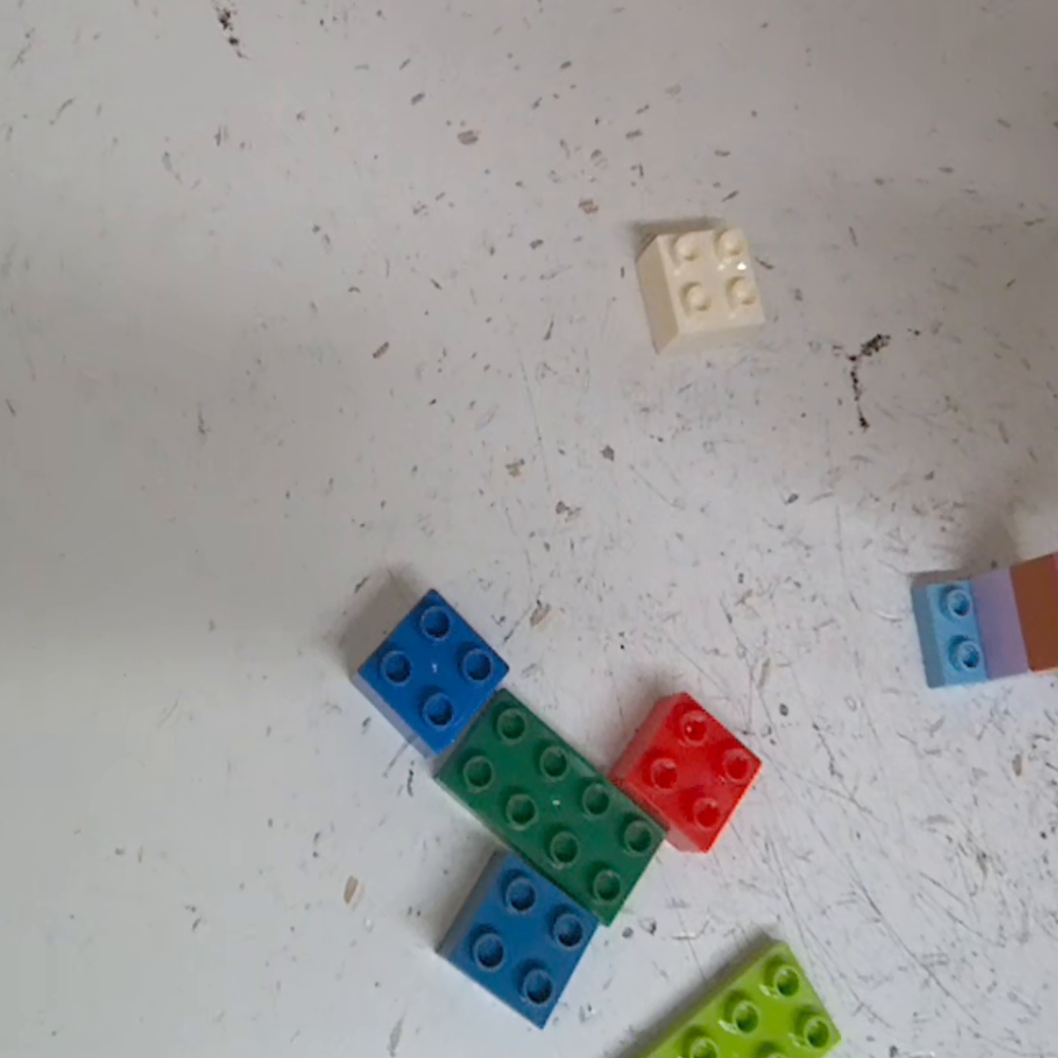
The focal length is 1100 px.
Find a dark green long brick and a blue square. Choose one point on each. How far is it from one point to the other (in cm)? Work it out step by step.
Dark green long brick: at (542, 799), depth ≈ 31.3 cm
Blue square: at (432, 669), depth ≈ 30.5 cm
Offset across the image ≈ 4.7 cm
Depth offset = 31.3 − 30.5 = 0.8 cm
Distance = √(offset across the image² + depth offset²) = √(4.7² + 0.8²) = 4.8 cm
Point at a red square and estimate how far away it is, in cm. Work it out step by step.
Position in the image: (684, 772)
Edge pixels: (640, 729), (732, 815)
Size in pixels = √((732 − 640)² + (815 − 729)²) = 126 px
Physical size ≈ 3.5 cm
Depth = focal length × physical size ÷ size in pixels = 1100 × 3.5 ÷ 126 = 30.6 cm
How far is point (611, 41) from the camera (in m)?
0.383
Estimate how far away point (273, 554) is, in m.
0.320
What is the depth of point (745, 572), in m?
0.354
